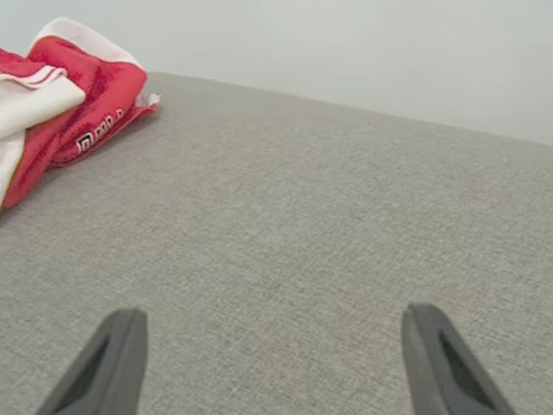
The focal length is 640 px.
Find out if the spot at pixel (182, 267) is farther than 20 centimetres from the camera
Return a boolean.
true
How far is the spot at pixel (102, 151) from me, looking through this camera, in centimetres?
Depth: 42.2 centimetres.
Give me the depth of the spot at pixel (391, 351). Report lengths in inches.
Depth: 9.0 inches.
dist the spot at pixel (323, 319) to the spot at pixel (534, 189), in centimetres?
Straight line: 14.8 centimetres.
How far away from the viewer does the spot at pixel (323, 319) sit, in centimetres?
24.9 centimetres or so.
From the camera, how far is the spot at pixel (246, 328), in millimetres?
That's 250 millimetres.
